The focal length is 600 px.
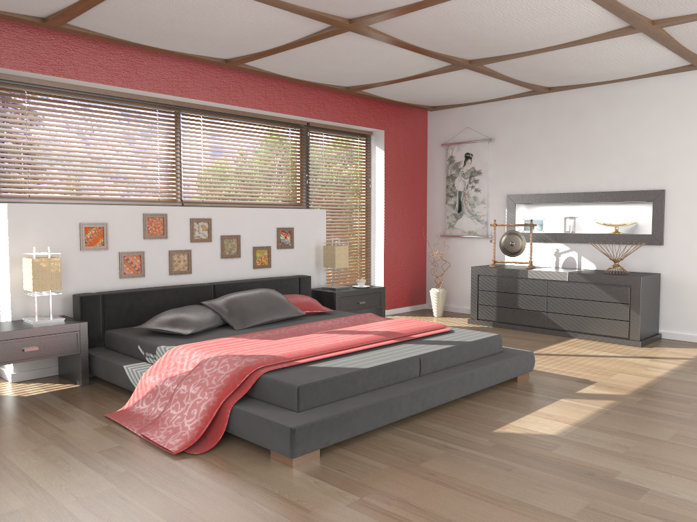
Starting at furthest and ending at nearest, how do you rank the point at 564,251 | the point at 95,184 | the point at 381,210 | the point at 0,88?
1. the point at 381,210
2. the point at 564,251
3. the point at 95,184
4. the point at 0,88

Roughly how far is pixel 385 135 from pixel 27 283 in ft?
13.5

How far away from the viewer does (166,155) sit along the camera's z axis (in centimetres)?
507

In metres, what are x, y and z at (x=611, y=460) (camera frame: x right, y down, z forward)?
(1.19, 0.90, 2.73)

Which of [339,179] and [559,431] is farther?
[339,179]

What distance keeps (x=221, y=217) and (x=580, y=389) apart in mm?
3125

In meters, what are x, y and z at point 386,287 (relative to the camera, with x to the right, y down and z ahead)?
(0.44, 0.30, 6.93)

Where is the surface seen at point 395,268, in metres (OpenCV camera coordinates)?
(0.55, 0.08, 7.03)

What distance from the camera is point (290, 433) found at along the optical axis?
8.56 feet

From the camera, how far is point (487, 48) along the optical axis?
4.39 metres

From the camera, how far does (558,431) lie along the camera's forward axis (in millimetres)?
3110

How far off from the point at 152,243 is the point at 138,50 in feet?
4.93

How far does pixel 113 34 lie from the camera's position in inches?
164

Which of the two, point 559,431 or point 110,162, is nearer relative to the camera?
point 559,431

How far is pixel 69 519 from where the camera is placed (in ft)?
7.18

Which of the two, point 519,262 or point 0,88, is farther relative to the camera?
point 519,262

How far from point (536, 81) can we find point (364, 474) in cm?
421

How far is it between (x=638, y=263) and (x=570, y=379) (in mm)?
2148

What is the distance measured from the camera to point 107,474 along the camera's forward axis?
2.58 m

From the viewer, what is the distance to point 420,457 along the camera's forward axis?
2760 mm

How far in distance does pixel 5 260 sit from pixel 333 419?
2688mm

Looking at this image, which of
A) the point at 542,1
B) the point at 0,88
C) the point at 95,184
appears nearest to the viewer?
the point at 542,1

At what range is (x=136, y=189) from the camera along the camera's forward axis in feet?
16.1
